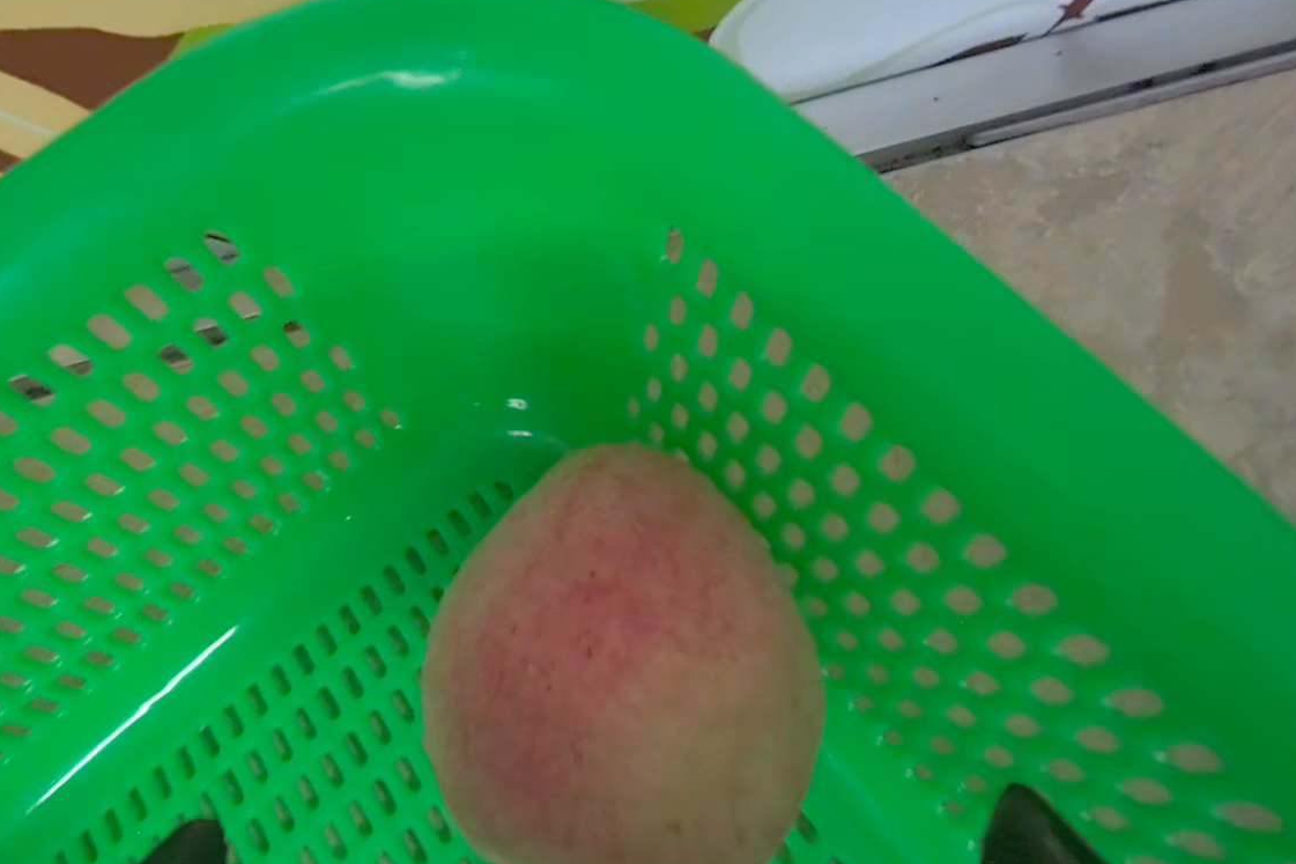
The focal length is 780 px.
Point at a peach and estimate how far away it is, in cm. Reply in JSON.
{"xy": [623, 688], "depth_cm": 10.8}
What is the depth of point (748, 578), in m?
0.120
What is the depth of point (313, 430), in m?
0.169
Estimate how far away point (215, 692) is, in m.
0.180
